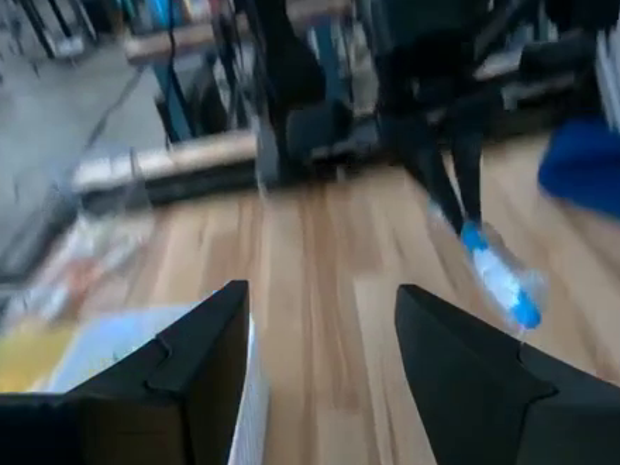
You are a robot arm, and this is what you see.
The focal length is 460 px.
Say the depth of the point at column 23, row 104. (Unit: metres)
4.366m

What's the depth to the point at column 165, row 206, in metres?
0.657m

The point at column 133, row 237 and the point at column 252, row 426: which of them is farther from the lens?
the point at column 133, row 237

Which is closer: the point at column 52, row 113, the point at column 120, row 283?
the point at column 120, row 283

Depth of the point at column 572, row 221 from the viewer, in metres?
0.471m

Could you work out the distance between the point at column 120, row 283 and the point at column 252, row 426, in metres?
0.296m

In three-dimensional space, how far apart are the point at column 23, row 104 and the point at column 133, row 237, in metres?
4.779m

